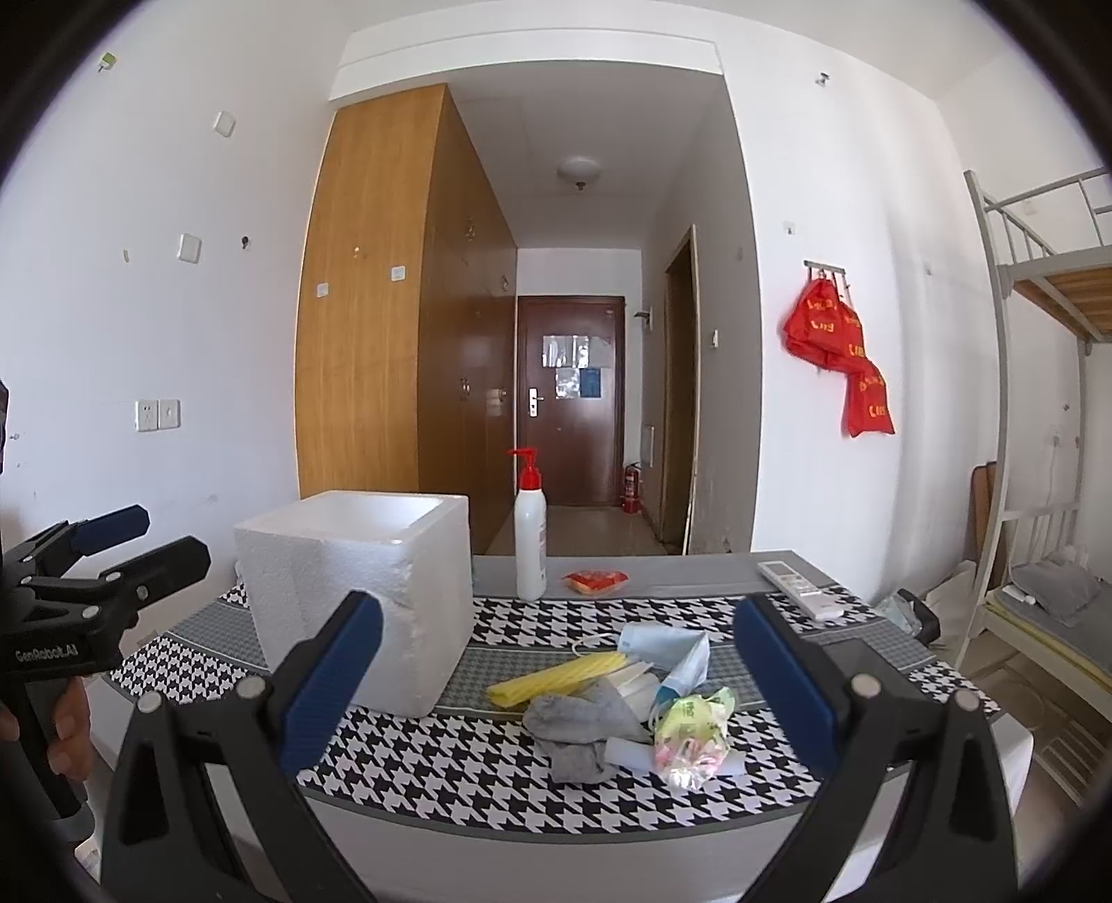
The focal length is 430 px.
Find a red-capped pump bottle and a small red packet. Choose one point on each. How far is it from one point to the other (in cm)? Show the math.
Red-capped pump bottle: at (531, 535), depth ≈ 53.0 cm
Small red packet: at (595, 581), depth ≈ 55.8 cm
Gap across the image ≈ 10.6 cm
Depth gap = 55.8 - 53.0 = 2.8 cm
Distance = sqrt(gap across the image^2 + depth gap^2) = sqrt(10.6^2 + 2.8^2) = 11.0 cm
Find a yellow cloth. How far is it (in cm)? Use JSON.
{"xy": [557, 678], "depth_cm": 33.2}
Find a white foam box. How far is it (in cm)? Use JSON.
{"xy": [313, 585], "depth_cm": 28.5}
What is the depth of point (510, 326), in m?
3.645
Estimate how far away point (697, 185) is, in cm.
183.4
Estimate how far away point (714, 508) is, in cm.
189.2
